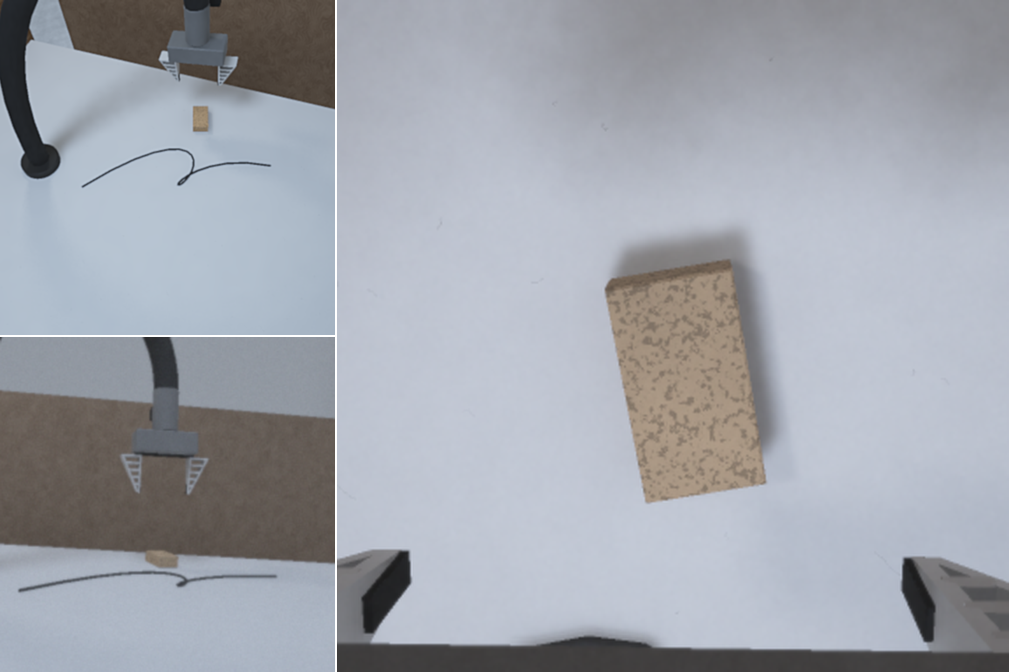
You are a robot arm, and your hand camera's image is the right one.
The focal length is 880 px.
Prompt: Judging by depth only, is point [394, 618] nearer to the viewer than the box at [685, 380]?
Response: no

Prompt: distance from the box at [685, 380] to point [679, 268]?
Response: around 35 mm

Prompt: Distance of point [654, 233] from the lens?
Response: around 271 mm

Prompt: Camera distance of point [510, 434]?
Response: around 287 mm

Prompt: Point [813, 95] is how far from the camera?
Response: around 261 mm

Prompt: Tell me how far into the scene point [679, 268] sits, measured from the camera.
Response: around 270 mm

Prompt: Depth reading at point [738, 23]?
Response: around 257 mm

